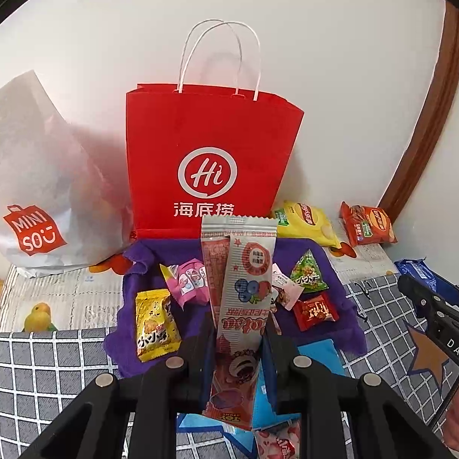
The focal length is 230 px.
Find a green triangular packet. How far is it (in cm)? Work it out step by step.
Pixel: (307, 274)
Endpoints: (298, 260), (314, 292)
Apparent size = √((314 − 298)² + (292 − 260)²) = 36 px
Real size ≈ 6.2 cm
Depth = focal length × real size / apparent size = 230 × 6.2 / 36 = 39.6 cm
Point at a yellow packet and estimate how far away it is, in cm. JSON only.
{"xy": [156, 325], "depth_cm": 24.5}
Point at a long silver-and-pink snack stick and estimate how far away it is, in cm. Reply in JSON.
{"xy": [241, 299], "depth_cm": 9.2}
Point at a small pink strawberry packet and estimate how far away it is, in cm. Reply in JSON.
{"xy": [277, 446], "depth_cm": 20.5}
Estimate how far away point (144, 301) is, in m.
0.264
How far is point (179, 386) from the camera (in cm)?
6.7
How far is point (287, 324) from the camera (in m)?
0.342
